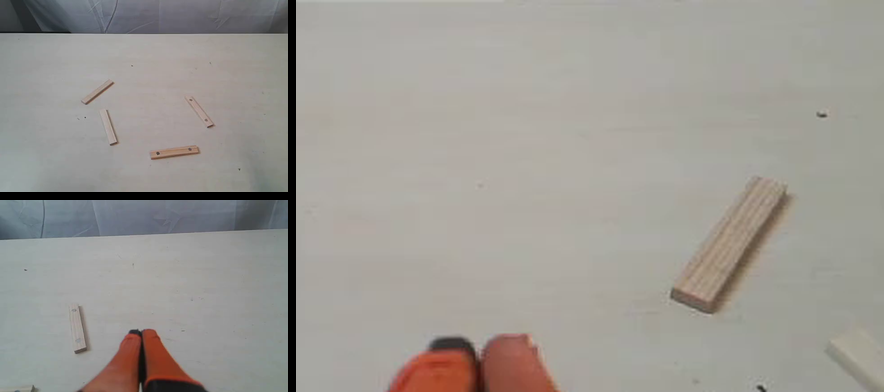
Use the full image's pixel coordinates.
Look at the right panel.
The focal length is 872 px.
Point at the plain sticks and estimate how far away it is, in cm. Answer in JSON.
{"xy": [728, 242], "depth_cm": 42.0}
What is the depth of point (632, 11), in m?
0.67
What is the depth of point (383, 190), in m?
0.46
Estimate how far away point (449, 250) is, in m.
0.42
